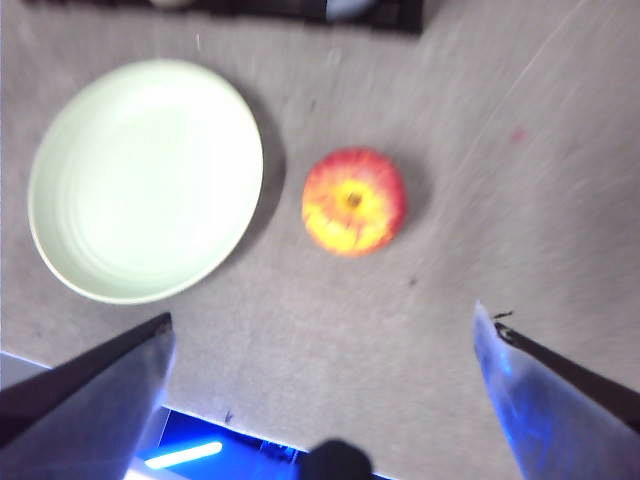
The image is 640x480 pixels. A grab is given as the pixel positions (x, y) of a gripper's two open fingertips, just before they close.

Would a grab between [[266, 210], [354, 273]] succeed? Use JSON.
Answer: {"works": false, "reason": "slips"}

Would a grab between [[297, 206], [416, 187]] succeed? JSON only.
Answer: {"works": true}

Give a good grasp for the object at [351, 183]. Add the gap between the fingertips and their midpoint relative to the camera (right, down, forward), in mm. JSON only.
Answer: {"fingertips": [[297, 235], [418, 181]], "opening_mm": 89, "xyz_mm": [20, -20, 305]}

